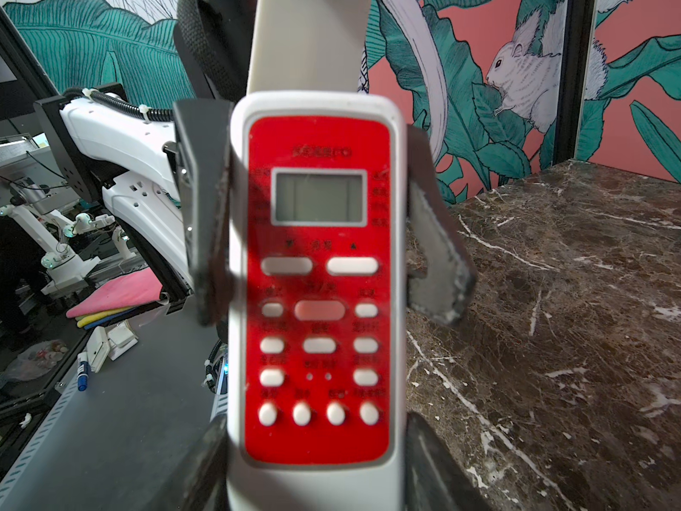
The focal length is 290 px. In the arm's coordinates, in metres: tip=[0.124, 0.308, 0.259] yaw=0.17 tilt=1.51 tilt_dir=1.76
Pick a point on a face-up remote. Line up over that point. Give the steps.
Face-up remote: pixel (318, 146)
Where the gripper would land: (310, 429)
Error right in the picture ≈ 0.025 m
Error up in the picture ≈ 0.029 m
Picture right, in the arm's axes = (cos(yaw), sin(yaw)) = (cos(0.17), sin(0.17)) = (0.986, 0.169)
Picture up, in the arm's axes = (-sin(yaw), cos(yaw)) = (-0.169, 0.986)
Move = error right × picture right + error up × picture up = 0.025 × (0.986, 0.169) + 0.029 × (-0.169, 0.986) = (0.020, 0.033) m
Goal = tip + move = (0.124, 0.308) + (0.020, 0.033) = (0.144, 0.341) m
Length of the move = √(0.020² + 0.033²) = 0.039 m
Lined up to begin with (within 0.02 m)? 0.039 ≥ 0.02, so no
